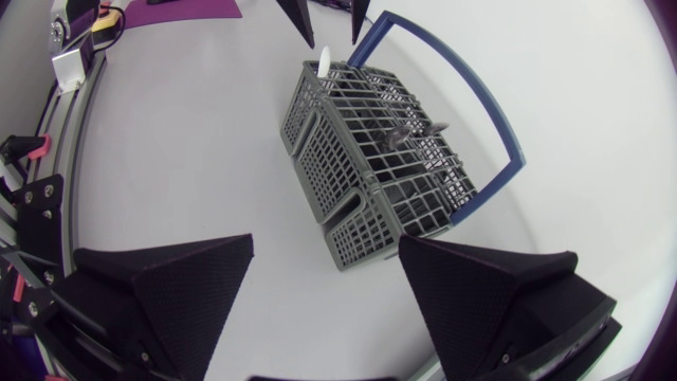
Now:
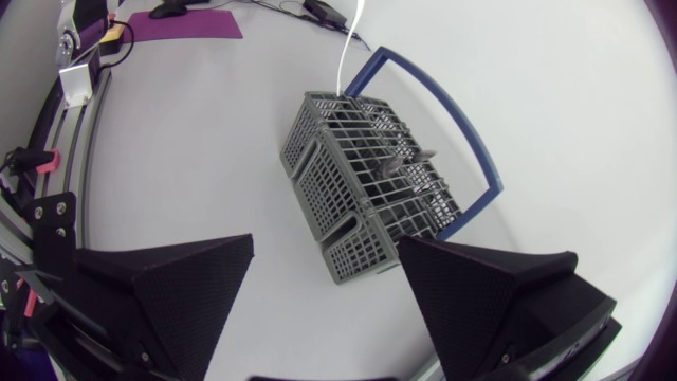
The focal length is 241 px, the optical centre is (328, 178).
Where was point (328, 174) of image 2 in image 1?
[329, 147]
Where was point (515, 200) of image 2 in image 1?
[529, 184]
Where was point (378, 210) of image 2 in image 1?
[384, 185]
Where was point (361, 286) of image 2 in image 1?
[367, 273]
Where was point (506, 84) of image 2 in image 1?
[518, 62]
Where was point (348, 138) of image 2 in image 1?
[351, 107]
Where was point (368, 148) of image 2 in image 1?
[373, 119]
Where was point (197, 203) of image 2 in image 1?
[189, 184]
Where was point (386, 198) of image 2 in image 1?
[394, 173]
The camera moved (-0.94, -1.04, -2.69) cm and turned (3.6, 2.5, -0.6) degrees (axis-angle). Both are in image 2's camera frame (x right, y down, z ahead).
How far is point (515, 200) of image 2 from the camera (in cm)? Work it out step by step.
Match in image 1: (529, 184)
Lens distortion: too large to triangulate
Depth by eye ≈ 56.0 cm
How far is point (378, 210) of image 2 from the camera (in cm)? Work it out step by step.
Match in image 1: (384, 185)
Lens distortion: small
Without the rotation = (384, 185) rotated by (-3.6, -2.5, 0.6) degrees = (373, 201)
Parallax in y = 201 - 210 = -9 px, too small to triangulate
Depth by eye ≈ 21.6 cm
